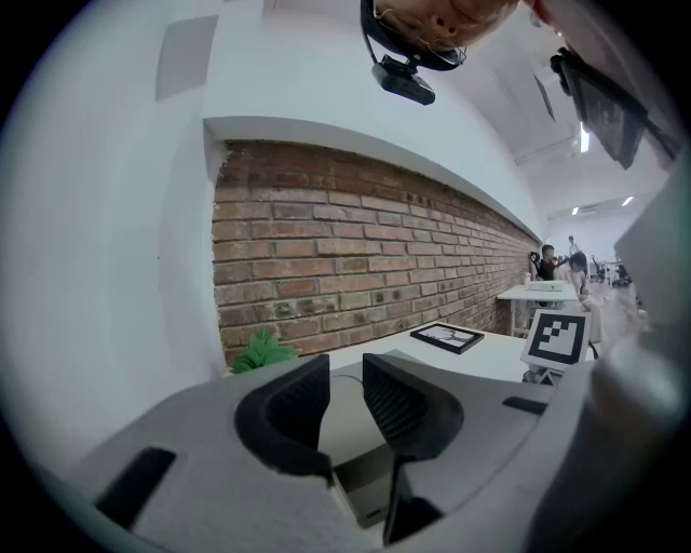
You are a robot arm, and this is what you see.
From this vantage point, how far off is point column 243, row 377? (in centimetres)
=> It's roughly 7cm from the lens.
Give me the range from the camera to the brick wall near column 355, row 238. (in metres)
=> Maybe 0.54m.
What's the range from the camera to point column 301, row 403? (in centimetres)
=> 7cm.
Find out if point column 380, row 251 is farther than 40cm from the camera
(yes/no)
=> Yes
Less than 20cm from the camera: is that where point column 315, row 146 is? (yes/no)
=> No
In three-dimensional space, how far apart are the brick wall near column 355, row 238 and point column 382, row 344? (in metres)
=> My estimate is 0.37m.
